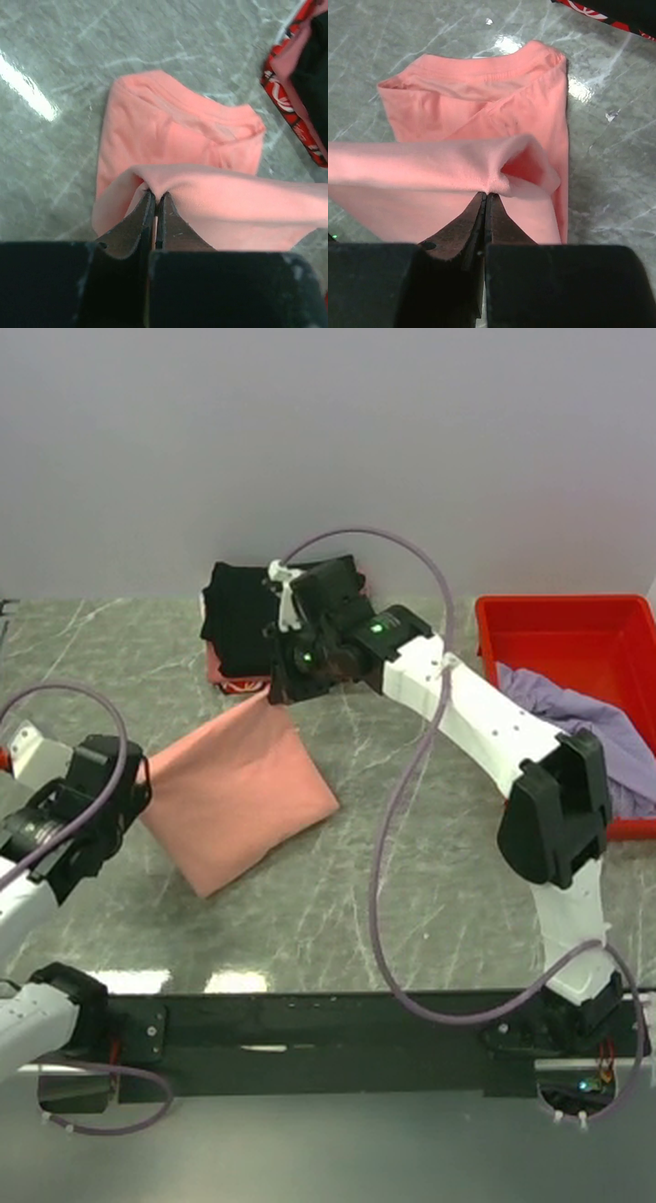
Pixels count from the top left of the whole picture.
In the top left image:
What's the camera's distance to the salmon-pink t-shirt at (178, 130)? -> 31.9 cm, roughly.
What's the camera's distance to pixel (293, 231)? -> 23.8 cm, roughly.
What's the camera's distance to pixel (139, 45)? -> 29.5 cm, roughly.
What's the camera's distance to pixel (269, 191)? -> 17.7 cm, roughly.
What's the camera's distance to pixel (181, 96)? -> 32.1 cm, roughly.
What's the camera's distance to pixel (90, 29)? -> 26.8 cm, roughly.
